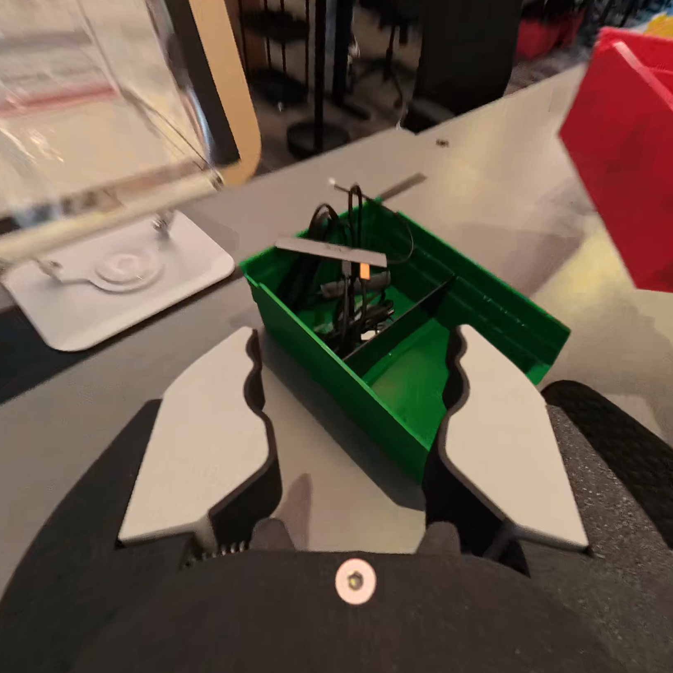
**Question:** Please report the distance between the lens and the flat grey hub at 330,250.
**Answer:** Close to 362 millimetres.

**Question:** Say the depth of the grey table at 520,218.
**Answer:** 621 millimetres.

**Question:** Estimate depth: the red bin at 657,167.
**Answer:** I'd estimate 258 millimetres.

